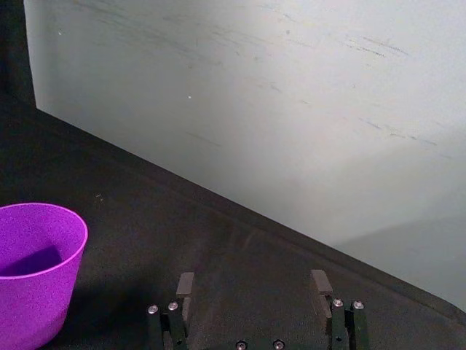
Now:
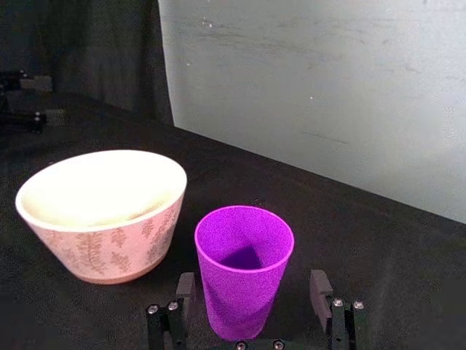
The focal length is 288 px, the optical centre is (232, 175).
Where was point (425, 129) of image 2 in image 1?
[281, 142]
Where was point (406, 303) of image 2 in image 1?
[220, 299]
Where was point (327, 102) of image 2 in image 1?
[203, 104]
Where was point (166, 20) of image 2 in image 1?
out of view
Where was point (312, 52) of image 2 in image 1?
[193, 52]
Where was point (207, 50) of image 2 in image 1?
[84, 23]
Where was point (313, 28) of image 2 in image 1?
[196, 28]
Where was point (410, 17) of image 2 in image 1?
[276, 42]
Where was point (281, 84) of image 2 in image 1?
[161, 77]
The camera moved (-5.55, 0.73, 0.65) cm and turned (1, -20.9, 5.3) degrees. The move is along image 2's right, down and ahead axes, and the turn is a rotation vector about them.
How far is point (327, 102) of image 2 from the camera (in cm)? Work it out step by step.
Match in image 1: (203, 104)
Lens distortion: small
With the camera's turn undone = (203, 104) rotated by (-1, 20.9, -5.3) degrees = (303, 106)
Disparity in x = 303 − 327 = -24 px
Pixels from centre = 303 − 232 = 71 px
Depth = (focal length × move right − pixels from centre × move ahead) / disparity = (288 × (-5.55) − 71 × 0.65) / (-24) = (-1598.4 − 46.15) / (-24) = -1644.55 / (-24) = 68.5 cm
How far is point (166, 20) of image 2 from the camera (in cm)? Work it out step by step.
Match in image 1: out of view, so can't triangulate
Estimated depth ≈ 87.0 cm
